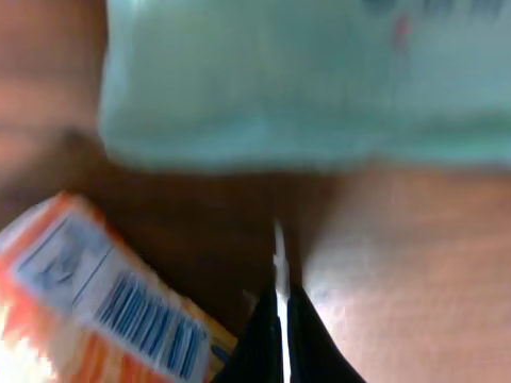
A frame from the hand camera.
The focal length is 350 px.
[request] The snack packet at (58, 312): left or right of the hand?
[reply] In the photo, the snack packet at (58, 312) is found to the left of the gripper.
